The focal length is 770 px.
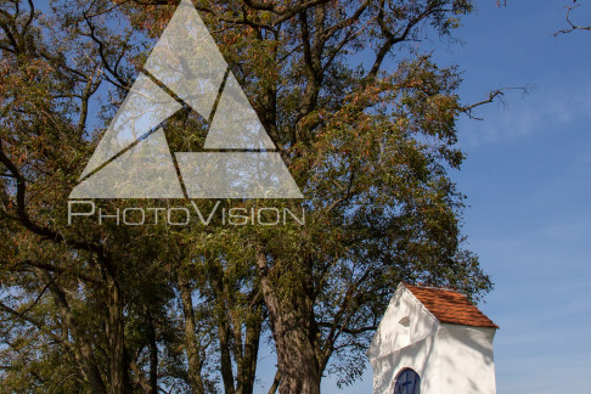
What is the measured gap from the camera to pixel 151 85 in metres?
17.6

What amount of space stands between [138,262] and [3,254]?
16.2 feet

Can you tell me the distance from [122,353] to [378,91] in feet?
31.3

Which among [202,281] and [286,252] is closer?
[286,252]

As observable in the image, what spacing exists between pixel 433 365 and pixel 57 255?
762 centimetres

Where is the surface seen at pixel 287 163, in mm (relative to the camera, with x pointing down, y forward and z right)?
(-679, 15505, -178)

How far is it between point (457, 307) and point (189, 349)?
29.0 feet

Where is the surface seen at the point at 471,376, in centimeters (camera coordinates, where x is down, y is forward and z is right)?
(319, 1510, 311)

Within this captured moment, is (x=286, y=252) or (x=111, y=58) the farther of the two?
(x=111, y=58)

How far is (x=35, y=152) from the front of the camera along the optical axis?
14.3 m

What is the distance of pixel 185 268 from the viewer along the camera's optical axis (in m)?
17.2

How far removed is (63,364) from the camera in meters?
24.0

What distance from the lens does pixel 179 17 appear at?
1476cm

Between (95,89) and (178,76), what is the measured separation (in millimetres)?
4214

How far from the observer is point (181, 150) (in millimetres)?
16562

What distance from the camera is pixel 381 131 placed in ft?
47.1

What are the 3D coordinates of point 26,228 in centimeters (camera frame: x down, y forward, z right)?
(57, 1349, -481)

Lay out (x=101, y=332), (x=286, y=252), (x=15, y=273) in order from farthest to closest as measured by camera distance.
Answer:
(x=101, y=332), (x=15, y=273), (x=286, y=252)

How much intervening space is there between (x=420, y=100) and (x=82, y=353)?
37.0ft

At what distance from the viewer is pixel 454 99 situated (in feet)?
50.2

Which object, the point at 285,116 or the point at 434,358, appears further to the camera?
the point at 285,116

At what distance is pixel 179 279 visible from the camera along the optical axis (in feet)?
66.3

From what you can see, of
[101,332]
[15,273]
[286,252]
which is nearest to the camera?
[286,252]
